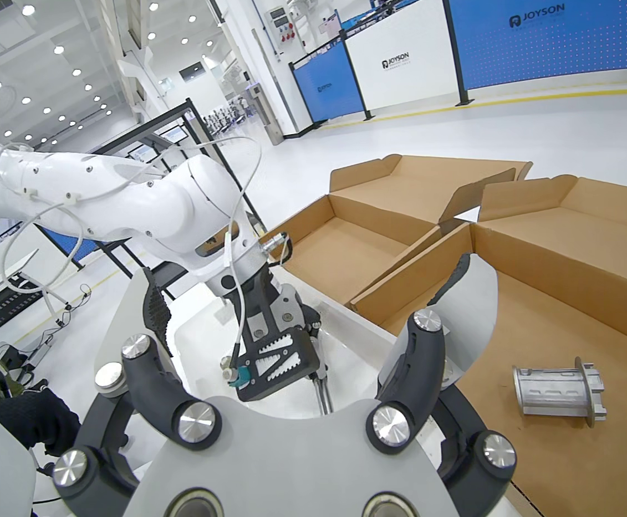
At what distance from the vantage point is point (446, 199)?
1.568ft

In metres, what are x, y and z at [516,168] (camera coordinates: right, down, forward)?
(0.345, -0.153, 0.436)

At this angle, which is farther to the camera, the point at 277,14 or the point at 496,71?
the point at 277,14

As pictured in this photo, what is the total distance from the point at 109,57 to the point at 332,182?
20.595ft

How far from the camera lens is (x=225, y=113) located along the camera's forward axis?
4736 millimetres

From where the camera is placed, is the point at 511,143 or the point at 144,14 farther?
the point at 144,14

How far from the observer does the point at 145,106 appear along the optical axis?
4630 millimetres

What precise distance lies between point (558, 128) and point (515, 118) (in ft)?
1.434

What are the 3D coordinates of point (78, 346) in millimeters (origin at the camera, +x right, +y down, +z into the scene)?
(-1886, 712, 2037)

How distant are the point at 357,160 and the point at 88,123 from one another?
5.232 metres

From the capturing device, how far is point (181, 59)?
4.562m

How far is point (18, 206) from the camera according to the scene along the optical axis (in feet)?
0.797

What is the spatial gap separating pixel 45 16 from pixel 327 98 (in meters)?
4.045

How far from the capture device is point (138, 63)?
4300 mm

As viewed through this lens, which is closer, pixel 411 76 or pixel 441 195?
pixel 441 195

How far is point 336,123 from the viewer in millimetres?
4347

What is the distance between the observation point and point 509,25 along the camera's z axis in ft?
6.869
